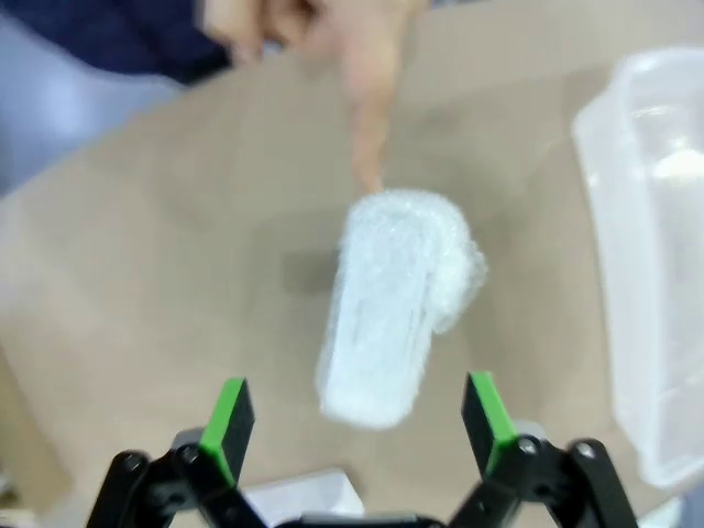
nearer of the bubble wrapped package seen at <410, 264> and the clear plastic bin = bubble wrapped package
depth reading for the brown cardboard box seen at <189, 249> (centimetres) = 30.9
